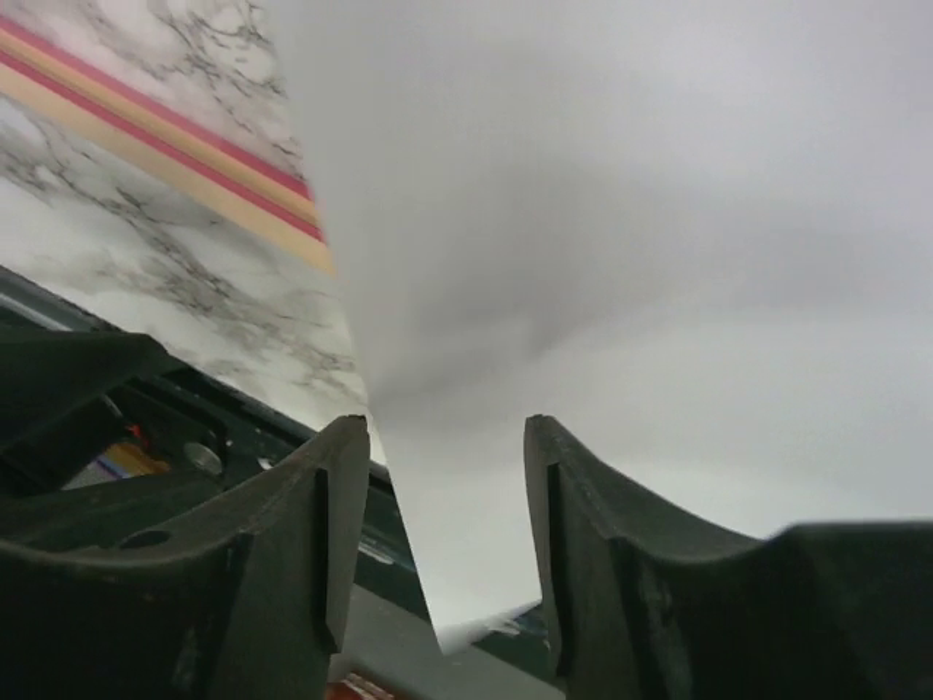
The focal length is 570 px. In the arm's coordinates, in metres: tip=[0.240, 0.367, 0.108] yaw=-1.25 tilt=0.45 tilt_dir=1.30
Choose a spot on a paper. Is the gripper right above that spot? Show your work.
Paper: pixel (639, 222)
Going straight down, the gripper lands at: (523, 304)
Error right in the image: about 0.034 m
Error up in the image: about 0.034 m
Image right, in the arm's axes = (cos(yaw), sin(yaw)) = (cos(-1.25), sin(-1.25)) = (0.315, -0.949)
Image up, in the arm's axes = (-sin(yaw), cos(yaw)) = (0.949, 0.315)
Move = error right * image right + error up * image up = 0.034 * (0.315, -0.949) + 0.034 * (0.949, 0.315) = (0.043, -0.022) m
Target = tip + move = (0.240, 0.367) + (0.043, -0.022) = (0.283, 0.345) m
Length of the move = sqrt(0.043^2 + (-0.022)^2) = 0.048 m
Lined up (within 0.02 m)? 0.048 >= 0.02, so no
